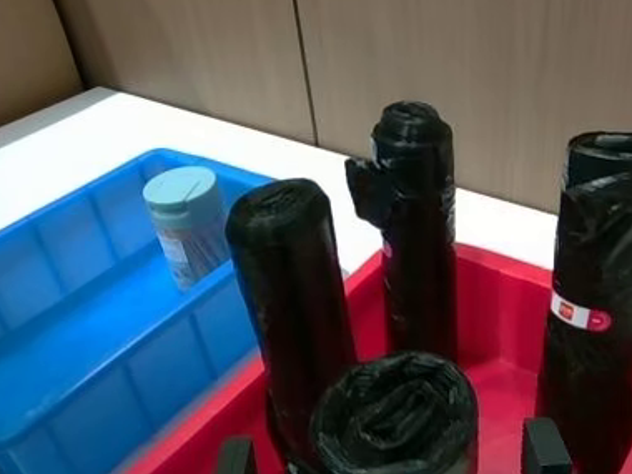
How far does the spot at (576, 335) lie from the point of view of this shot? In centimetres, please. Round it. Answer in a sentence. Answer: The depth is 28 cm.
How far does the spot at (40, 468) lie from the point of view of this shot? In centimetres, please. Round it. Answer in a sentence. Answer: The depth is 33 cm.
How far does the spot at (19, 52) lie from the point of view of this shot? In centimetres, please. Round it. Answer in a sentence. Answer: The depth is 81 cm.
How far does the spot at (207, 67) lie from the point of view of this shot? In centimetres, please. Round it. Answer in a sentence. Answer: The depth is 71 cm.
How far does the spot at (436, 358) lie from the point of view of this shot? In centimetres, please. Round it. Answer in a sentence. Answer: The depth is 18 cm.
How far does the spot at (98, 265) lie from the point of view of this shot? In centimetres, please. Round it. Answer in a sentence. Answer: The depth is 51 cm.
